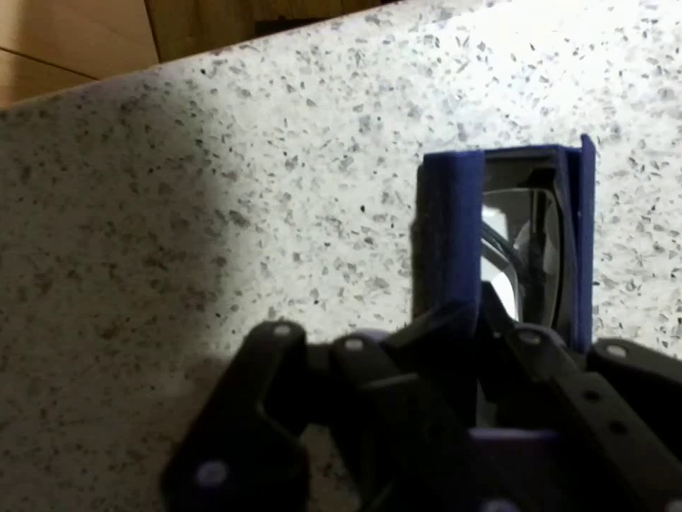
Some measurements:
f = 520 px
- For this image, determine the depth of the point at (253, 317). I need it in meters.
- 0.235 meters
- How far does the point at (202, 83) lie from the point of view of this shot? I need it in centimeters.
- 22.8 centimeters
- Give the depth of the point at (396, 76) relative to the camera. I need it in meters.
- 0.213 meters
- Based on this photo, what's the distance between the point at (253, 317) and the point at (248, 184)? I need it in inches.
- 2.3 inches
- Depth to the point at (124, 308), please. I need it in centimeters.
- 24.6 centimeters
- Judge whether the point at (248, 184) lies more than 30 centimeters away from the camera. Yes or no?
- No
